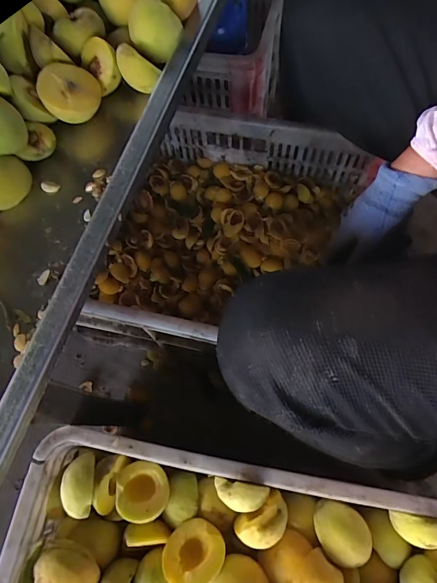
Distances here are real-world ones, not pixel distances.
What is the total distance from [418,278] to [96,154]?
1.305 ft

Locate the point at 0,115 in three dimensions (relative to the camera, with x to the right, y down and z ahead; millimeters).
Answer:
(-216, -175, 373)

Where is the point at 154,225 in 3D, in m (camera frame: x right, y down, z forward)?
(-0.111, -0.114, 0.650)

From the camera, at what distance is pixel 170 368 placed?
73.3 centimetres

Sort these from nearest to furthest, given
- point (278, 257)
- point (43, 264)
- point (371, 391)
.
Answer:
point (371, 391) < point (43, 264) < point (278, 257)

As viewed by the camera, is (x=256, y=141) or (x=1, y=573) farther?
(x=256, y=141)

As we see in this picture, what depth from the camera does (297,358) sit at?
0.933ft

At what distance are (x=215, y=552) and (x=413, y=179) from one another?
0.434m

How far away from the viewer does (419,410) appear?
287mm

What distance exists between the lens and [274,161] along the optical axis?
653 millimetres

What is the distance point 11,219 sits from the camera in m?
0.416

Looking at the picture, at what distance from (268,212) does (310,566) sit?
477mm

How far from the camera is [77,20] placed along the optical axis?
0.429 metres

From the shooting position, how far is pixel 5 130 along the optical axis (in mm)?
374

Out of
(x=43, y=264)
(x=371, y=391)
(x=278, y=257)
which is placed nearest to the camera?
(x=371, y=391)

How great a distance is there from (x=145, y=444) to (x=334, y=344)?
0.259 meters

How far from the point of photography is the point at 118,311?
1.573 feet

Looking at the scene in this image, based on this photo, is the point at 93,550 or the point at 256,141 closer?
the point at 93,550

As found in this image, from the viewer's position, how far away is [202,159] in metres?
0.678

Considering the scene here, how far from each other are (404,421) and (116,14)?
540 millimetres

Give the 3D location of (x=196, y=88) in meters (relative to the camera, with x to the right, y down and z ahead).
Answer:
(-0.041, -0.373, 0.690)

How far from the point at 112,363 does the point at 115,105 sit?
47.7cm
